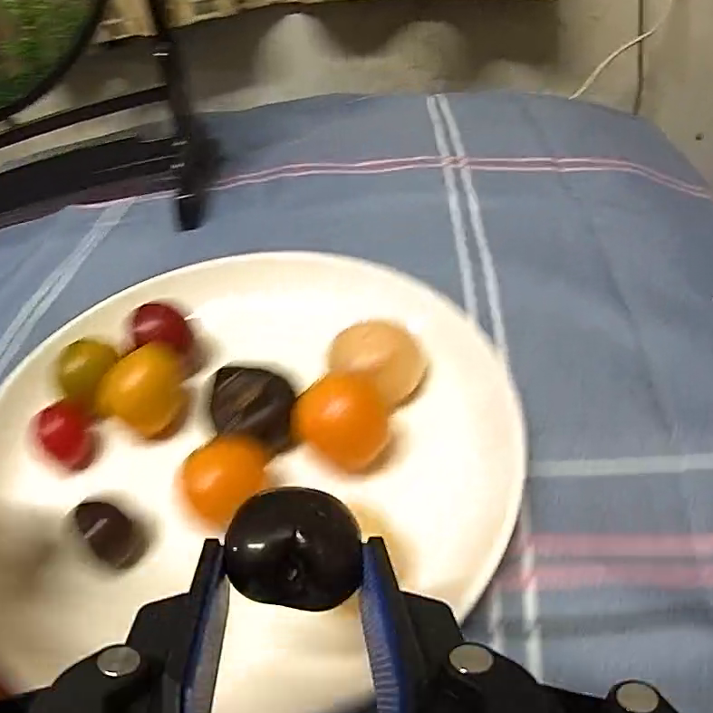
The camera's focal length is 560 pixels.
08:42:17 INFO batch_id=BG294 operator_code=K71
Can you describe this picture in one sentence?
A gripper holds a shiny dark round fruit or vegetable above a white plate of small red, orange, yellow and dark ones, on a table covered with a blue cloth with pink and white stripes.
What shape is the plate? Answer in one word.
Round
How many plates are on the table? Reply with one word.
One
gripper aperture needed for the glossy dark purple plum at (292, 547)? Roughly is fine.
0.03 meters
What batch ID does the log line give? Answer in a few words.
BG294
